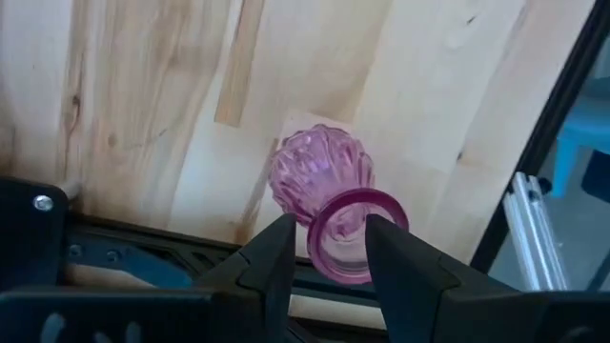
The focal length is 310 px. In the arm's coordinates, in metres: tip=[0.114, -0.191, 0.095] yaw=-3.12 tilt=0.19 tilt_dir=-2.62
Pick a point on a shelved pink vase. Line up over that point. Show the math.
Shelved pink vase: pixel (320, 176)
Where the gripper would land: (333, 225)
Gap right in the image ≈ 0.001 m
Gap up in the image ≈ 0.010 m
Image right, in the arm's axes = (cos(yaw), sin(yaw)) = (cos(-3.12), sin(-3.12)) = (-1.000, -0.022)
Image up, in the arm's axes = (-sin(yaw), cos(yaw)) = (0.022, -1.000)
Move = gap right × image right + gap up × image up = 0.001 × (-1.000, -0.022) + 0.010 × (0.022, -1.000) = (-0.001, -0.010) m
New position = tip + move = (0.114, -0.191) + (-0.001, -0.010) = (0.113, -0.201) m
Length of the move = √((-0.001)² + (-0.010)²) = 0.010 m
Already lined up (within 0.02 m)? 0.010 < 0.02, so yes
